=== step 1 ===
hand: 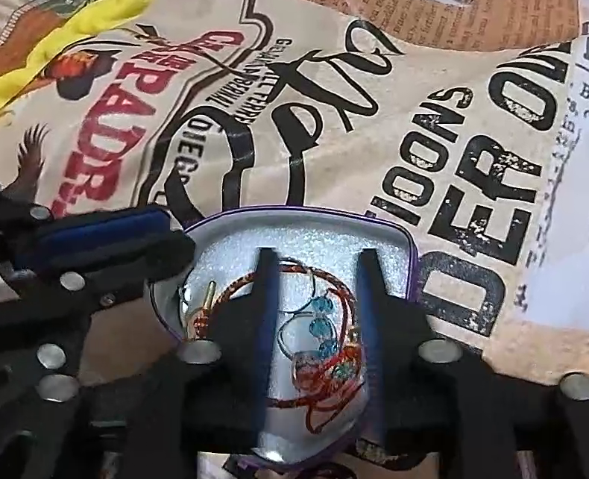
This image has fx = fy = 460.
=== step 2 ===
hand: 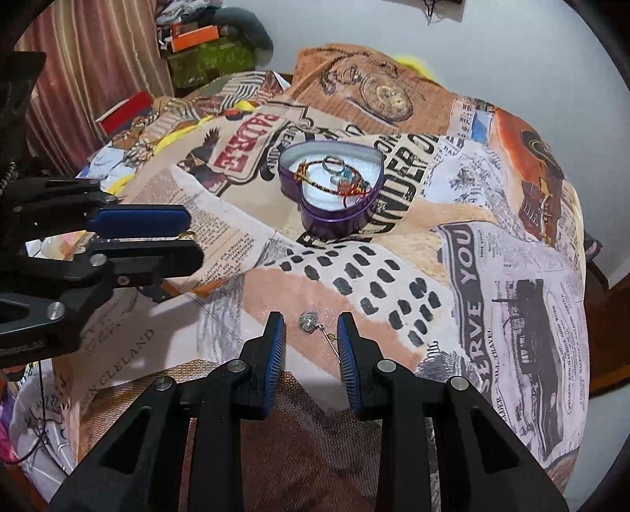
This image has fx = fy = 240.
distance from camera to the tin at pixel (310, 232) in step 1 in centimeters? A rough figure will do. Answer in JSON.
{"result_cm": 18}

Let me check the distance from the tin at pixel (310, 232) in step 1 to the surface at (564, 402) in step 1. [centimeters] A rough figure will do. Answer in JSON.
{"result_cm": 12}

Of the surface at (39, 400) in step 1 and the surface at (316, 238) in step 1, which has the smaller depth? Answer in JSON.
{"result": "surface at (39, 400) in step 1"}

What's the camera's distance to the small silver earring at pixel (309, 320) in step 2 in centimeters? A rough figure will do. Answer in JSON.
{"result_cm": 13}

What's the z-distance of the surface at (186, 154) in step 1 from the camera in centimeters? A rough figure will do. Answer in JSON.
{"result_cm": 23}

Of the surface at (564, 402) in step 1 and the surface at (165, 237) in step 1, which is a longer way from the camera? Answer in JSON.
{"result": "surface at (165, 237) in step 1"}

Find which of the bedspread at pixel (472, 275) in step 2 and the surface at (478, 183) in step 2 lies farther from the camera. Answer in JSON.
{"result": "surface at (478, 183) in step 2"}

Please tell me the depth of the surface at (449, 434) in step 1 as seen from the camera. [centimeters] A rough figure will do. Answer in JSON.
{"result_cm": 7}

